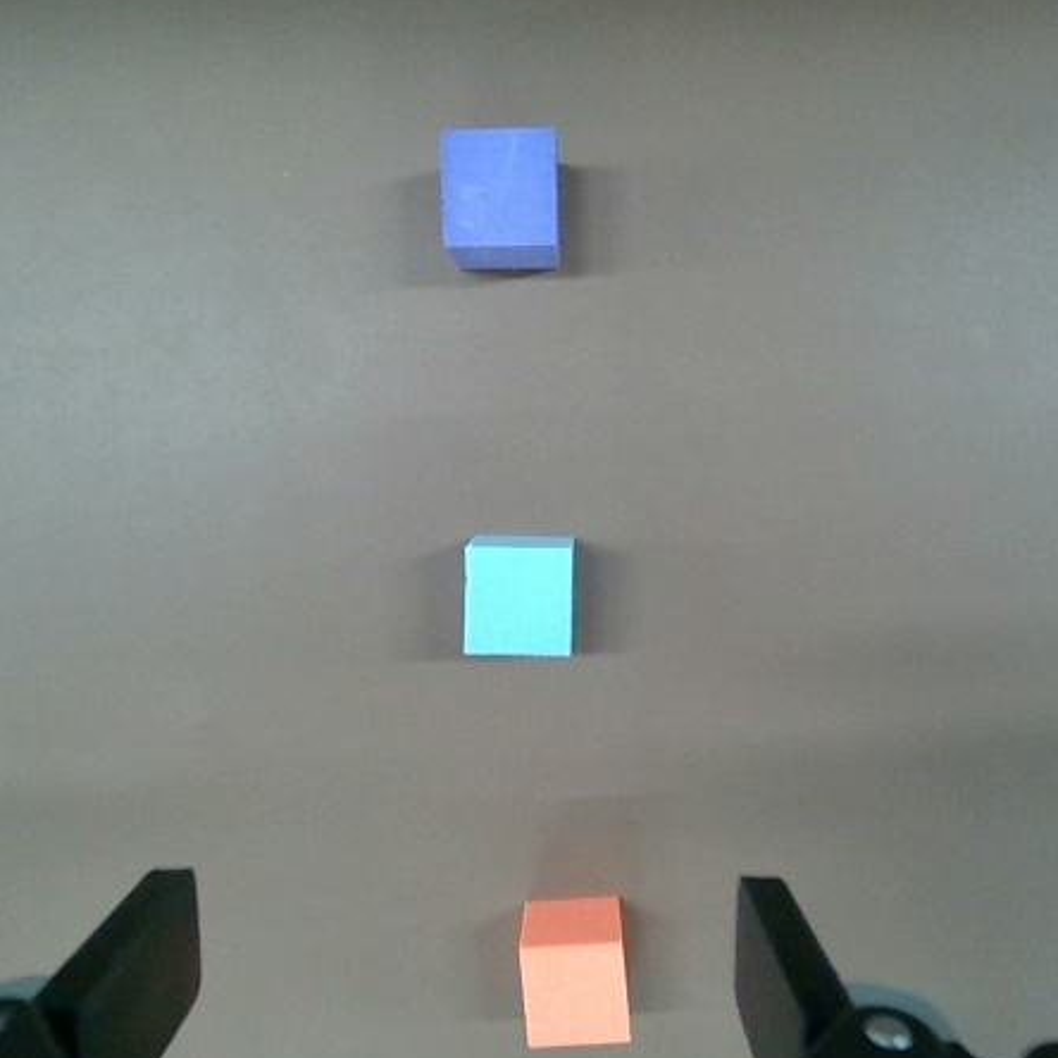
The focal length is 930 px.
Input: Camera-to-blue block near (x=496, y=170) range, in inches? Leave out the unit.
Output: 18.8
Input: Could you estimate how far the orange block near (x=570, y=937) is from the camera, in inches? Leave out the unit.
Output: 21.4
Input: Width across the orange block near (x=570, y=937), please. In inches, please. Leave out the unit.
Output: 2.3
